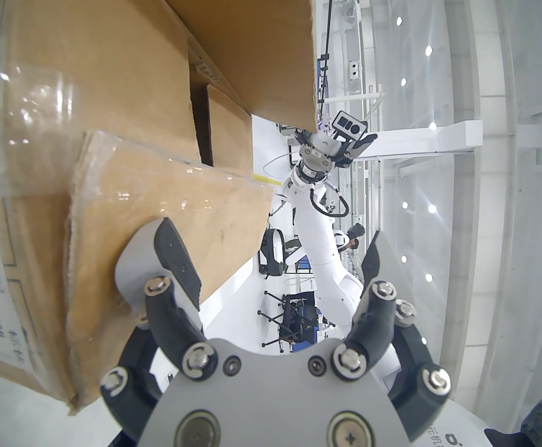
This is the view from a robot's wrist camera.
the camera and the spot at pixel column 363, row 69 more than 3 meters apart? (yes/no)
yes
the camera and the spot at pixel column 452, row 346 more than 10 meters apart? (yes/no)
no
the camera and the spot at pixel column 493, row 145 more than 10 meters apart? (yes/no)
no
